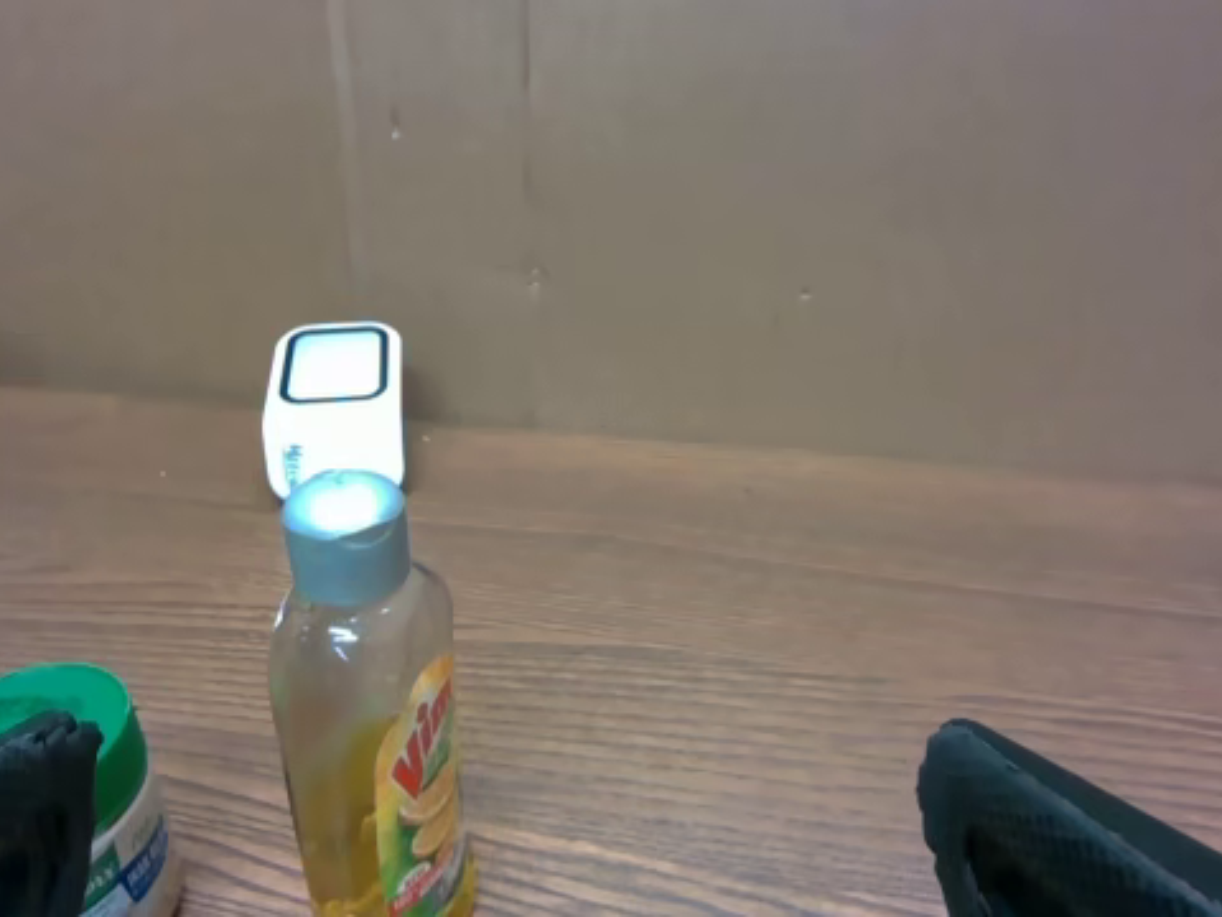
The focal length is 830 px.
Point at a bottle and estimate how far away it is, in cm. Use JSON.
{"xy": [362, 648], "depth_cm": 21.1}
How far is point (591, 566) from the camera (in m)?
0.477
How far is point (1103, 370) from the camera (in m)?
0.536
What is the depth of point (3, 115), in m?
0.686
